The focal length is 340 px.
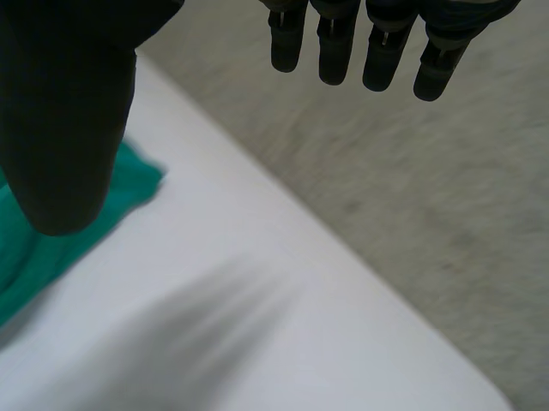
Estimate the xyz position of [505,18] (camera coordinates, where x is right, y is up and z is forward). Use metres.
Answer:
(0.363, 0.287, 0.519)

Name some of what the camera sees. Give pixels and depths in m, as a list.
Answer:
- green cloth [129, 183]: 0.411 m

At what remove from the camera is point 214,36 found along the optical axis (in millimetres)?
748

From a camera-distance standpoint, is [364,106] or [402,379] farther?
[364,106]

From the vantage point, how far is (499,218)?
565mm

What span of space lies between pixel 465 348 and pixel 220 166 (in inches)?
22.29

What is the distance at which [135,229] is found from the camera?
1.197 ft

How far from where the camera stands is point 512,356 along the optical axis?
58.9 centimetres

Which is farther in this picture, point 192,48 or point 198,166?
point 192,48

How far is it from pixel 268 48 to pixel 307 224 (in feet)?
1.219

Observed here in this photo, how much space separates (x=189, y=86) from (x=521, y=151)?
0.680 metres

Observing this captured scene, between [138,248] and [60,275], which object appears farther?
[138,248]

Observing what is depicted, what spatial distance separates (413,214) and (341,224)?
0.139 m

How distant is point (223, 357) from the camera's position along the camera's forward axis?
30.7 cm

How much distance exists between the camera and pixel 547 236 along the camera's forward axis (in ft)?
1.769

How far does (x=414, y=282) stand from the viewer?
2.111 ft

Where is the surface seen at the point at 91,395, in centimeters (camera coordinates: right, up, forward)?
(-12.1, -12.9, 22.4)

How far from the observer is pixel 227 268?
0.407 meters
